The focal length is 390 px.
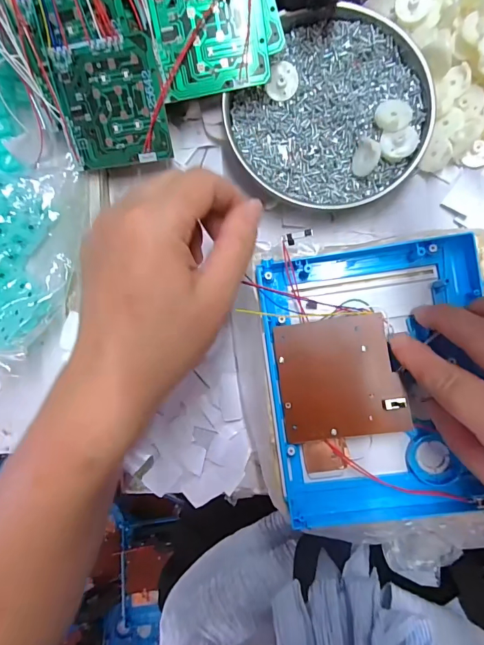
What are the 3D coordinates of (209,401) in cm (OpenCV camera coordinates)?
(-2.4, 5.8, 28.4)

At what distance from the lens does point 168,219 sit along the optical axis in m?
0.168

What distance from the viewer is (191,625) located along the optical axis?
0.315 metres

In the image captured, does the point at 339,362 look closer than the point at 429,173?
Yes

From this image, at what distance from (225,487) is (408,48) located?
0.329 metres

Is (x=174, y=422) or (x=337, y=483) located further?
(x=174, y=422)

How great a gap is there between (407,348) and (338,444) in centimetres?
7.4

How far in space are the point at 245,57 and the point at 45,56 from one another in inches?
5.02

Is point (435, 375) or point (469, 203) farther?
point (469, 203)

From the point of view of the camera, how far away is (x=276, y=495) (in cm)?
24.4

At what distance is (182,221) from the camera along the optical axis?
0.173m

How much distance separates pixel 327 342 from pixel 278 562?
0.205 meters

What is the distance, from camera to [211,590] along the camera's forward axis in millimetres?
334

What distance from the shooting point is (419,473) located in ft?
0.786

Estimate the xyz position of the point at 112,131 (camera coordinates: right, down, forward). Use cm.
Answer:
(-8.8, -13.0, 26.4)

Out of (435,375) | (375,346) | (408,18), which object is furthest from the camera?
(408,18)

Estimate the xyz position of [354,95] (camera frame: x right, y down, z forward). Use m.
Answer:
(0.078, -0.158, 0.269)

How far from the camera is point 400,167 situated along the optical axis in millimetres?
259

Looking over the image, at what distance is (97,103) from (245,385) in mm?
212

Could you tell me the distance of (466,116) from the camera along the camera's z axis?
0.262 metres

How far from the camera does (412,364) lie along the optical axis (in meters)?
0.214

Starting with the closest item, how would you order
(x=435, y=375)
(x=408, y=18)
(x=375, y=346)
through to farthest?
(x=435, y=375) < (x=375, y=346) < (x=408, y=18)

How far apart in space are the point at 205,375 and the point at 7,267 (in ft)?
0.536
